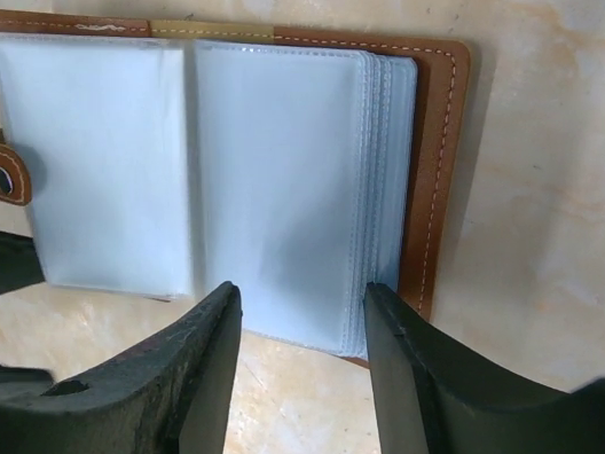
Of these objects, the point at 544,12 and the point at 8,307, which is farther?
the point at 8,307

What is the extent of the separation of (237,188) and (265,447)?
0.119 metres

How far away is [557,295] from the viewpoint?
130 mm

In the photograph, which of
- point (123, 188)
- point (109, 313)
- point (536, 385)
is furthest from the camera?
point (109, 313)

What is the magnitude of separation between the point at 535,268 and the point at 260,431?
133 millimetres

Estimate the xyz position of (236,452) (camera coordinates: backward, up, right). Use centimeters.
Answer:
(-21.9, -9.9, -2.9)

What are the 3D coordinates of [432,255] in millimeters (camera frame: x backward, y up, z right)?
(-141, -8, 37)

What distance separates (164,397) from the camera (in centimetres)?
7.3

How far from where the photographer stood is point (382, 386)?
117 millimetres

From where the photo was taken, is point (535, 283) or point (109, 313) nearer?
point (535, 283)

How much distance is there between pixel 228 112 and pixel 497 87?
7.4 centimetres

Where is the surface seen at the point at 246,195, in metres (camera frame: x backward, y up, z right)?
(-0.152, 0.010, -0.017)

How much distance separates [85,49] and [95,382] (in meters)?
0.112

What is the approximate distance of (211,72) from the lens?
0.467ft

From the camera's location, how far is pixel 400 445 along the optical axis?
0.095 meters

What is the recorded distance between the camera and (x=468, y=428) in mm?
56

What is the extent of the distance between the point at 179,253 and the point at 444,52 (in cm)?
10.5

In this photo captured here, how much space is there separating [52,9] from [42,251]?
9.5 cm

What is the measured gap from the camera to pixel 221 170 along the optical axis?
0.501 feet

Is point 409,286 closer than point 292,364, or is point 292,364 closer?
point 409,286

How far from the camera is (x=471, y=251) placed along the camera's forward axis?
0.454 ft

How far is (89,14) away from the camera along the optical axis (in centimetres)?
18.5

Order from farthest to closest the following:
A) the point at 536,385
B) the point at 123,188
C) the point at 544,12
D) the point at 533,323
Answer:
the point at 123,188
the point at 533,323
the point at 544,12
the point at 536,385
